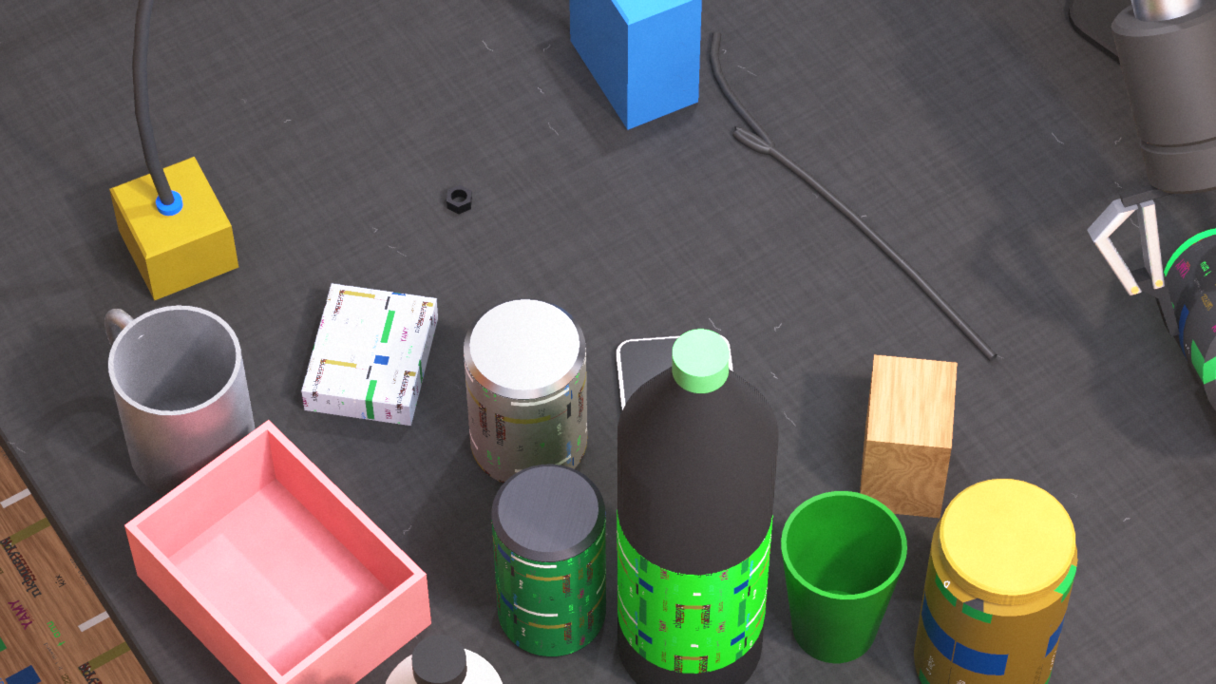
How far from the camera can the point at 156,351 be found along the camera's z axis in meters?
1.918

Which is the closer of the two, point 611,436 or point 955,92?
point 611,436

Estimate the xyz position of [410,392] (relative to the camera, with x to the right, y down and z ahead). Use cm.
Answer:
(-12.4, 3.2, 194.2)

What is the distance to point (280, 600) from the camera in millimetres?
1882

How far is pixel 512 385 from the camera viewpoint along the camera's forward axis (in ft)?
6.043

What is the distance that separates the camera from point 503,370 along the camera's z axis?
6.062 ft

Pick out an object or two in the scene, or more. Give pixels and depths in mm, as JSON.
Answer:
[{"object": "nut", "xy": [457, 194], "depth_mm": 2056}, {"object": "mug", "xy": [177, 378], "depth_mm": 1950}]

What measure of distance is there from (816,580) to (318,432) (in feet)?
1.092

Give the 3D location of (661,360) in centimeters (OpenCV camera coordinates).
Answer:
(3.4, 1.2, 197.4)

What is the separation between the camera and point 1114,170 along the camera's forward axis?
6.791ft

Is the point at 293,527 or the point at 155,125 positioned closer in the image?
the point at 293,527

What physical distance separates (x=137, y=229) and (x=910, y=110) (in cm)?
53.0

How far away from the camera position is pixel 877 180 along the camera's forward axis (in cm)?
206.6

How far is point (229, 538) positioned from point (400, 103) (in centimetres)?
35.9

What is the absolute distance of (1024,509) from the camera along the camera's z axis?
174.3 cm

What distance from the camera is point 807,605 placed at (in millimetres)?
1800

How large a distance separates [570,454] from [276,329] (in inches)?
8.82
